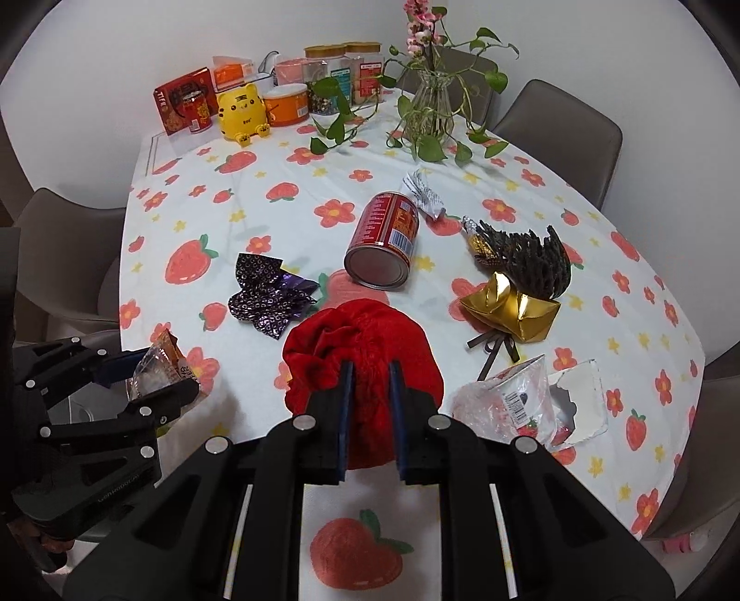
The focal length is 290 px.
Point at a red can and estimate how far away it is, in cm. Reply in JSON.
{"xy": [381, 247], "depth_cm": 24.9}
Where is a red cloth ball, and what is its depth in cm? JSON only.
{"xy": [366, 332], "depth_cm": 13.9}
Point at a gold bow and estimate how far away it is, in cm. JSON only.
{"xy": [499, 305], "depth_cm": 24.6}
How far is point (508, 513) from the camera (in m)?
0.054
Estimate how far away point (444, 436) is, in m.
0.072
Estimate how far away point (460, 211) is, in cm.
37.4
